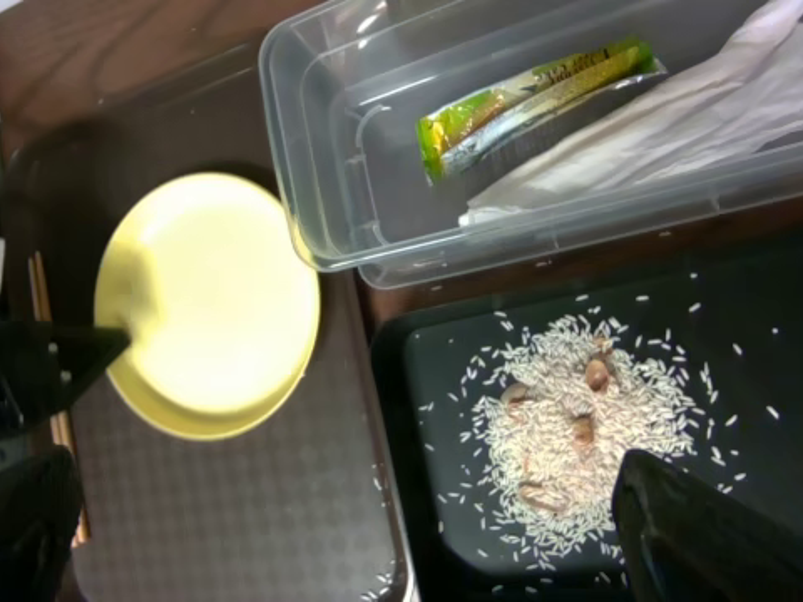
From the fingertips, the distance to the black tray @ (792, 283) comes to 300 millimetres.
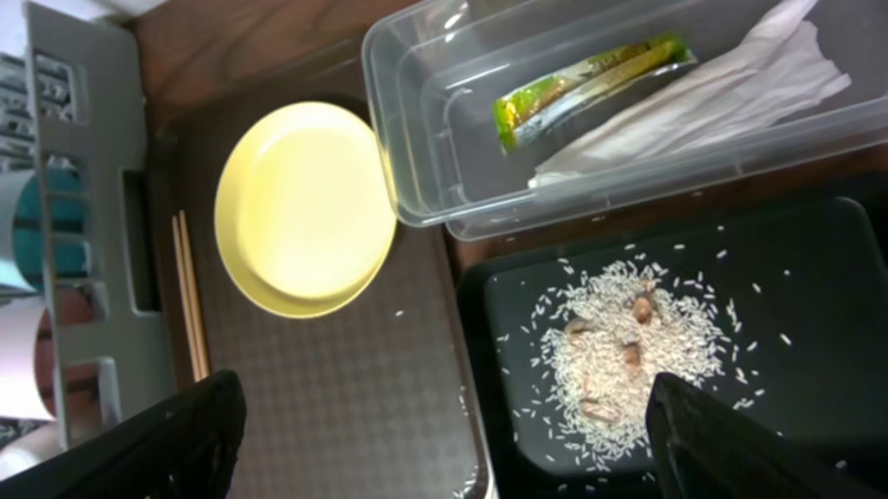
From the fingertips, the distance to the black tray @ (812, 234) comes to 301 millimetres.
